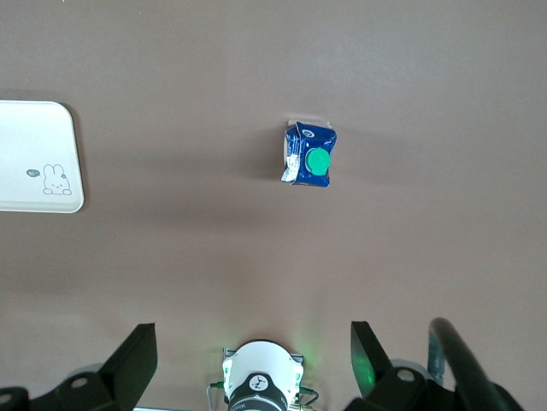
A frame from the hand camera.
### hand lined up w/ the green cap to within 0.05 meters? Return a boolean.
false

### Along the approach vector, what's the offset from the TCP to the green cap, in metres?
~0.273 meters

